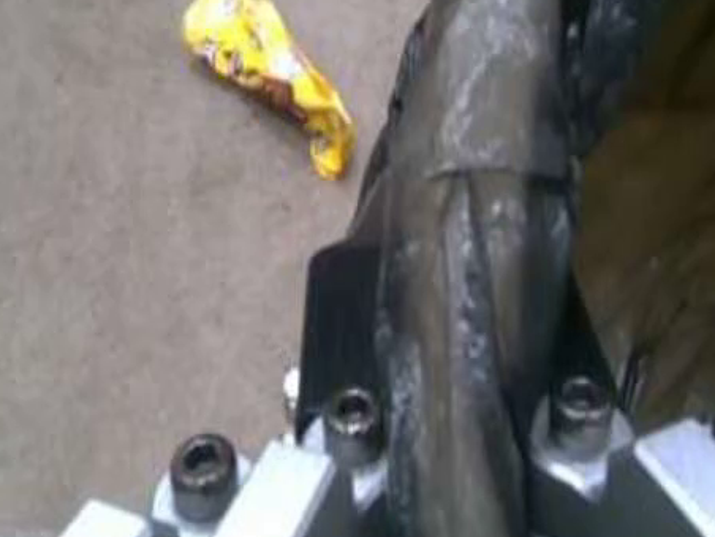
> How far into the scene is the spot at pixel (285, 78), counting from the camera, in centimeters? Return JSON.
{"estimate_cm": 58.8}
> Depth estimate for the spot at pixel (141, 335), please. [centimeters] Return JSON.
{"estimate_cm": 48.0}
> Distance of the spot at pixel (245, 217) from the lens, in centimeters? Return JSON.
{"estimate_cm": 53.4}
